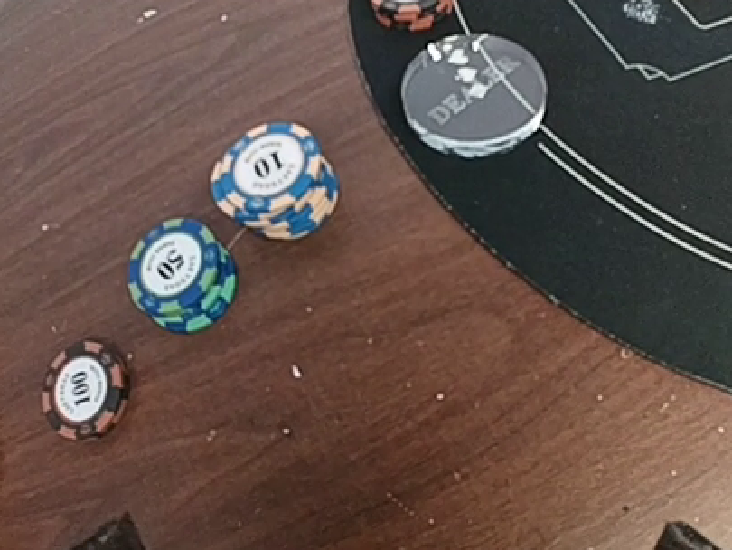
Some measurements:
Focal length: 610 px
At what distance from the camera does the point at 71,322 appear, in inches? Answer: 10 inches
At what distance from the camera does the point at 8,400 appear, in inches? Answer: 9 inches
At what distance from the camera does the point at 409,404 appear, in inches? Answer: 8 inches
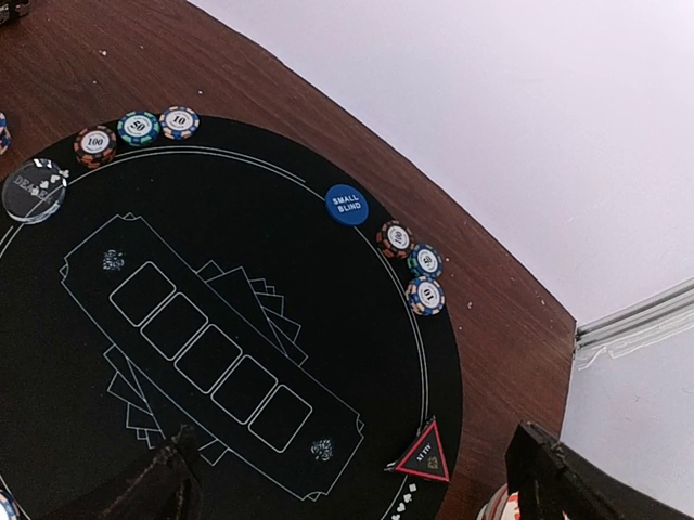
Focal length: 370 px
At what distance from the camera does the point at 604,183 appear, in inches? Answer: 15 inches
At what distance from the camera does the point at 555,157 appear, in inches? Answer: 15 inches
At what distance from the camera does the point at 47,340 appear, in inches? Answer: 8 inches
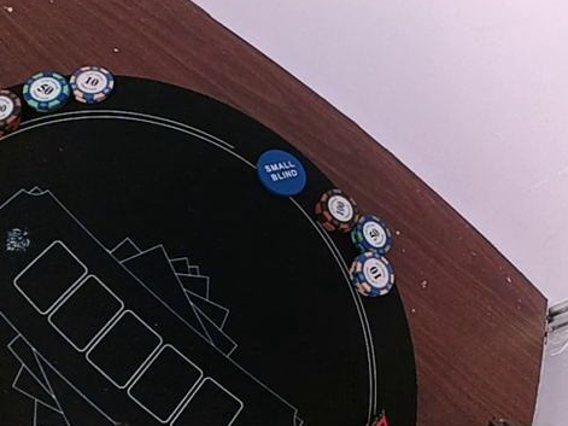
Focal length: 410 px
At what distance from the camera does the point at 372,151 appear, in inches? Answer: 18 inches
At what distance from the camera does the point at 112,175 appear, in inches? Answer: 12 inches
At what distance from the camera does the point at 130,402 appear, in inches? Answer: 9 inches
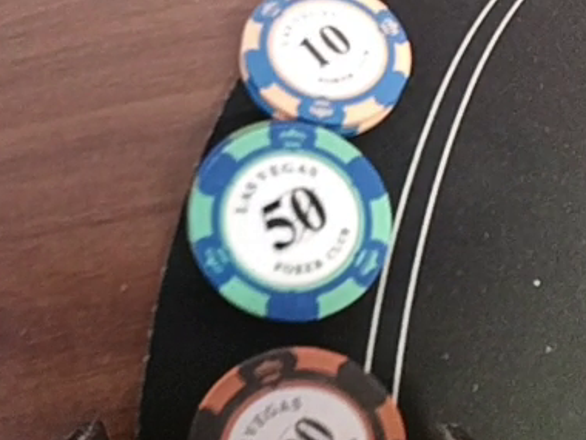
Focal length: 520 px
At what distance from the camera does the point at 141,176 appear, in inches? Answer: 5 inches
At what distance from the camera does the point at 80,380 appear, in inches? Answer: 4 inches
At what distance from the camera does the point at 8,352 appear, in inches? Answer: 4 inches
